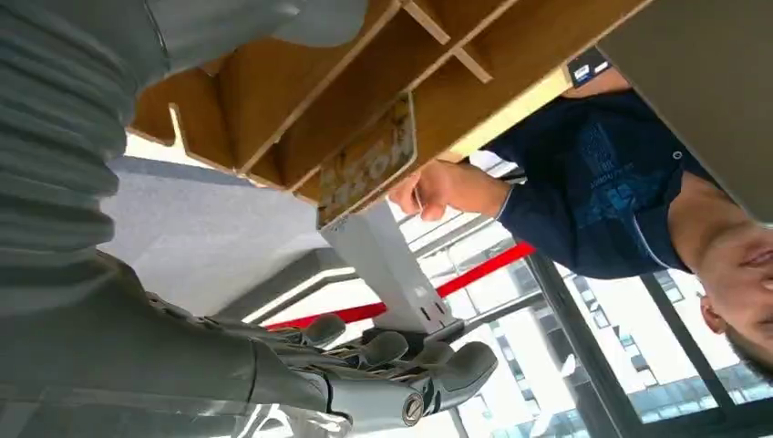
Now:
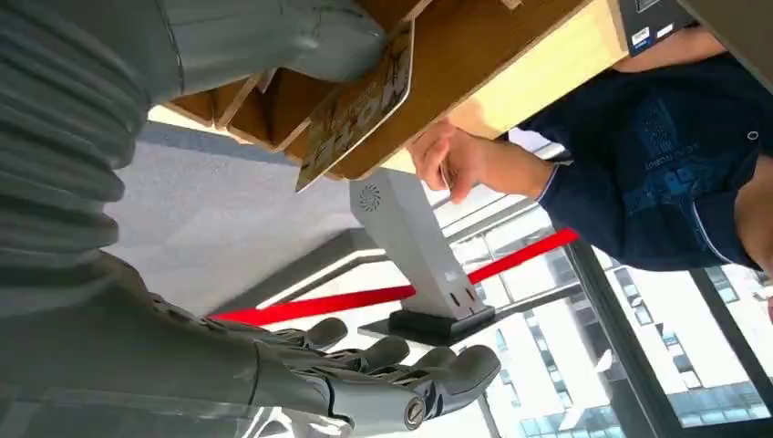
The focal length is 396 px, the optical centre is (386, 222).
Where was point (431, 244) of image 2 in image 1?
[400, 259]
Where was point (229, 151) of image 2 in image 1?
[192, 176]
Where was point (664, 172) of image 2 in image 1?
[606, 189]
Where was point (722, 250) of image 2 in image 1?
[660, 257]
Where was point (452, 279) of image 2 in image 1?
[422, 294]
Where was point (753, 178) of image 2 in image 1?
[680, 192]
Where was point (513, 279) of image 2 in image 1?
[478, 292]
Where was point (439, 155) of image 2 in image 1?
[413, 181]
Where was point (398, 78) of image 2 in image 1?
[404, 141]
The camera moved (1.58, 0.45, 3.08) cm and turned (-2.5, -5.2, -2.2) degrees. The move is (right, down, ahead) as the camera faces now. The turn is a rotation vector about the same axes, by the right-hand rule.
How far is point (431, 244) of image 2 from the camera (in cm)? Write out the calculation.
Match in image 1: (400, 259)
Lens distortion: small
With the camera's turn undone = (400, 259) rotated by (2.5, 5.2, 2.2) degrees = (435, 243)
Shift in x = 435 - 431 = 4 px, too small to triangulate
Depth: about 122.0 cm
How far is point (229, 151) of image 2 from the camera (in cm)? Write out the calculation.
Match in image 1: (192, 176)
Lens distortion: small
With the camera's turn undone = (192, 176) rotated by (2.5, 5.2, 2.2) degrees = (236, 154)
Shift in x = 236 - 229 = 7 px, too small to triangulate
Depth: about 161.0 cm
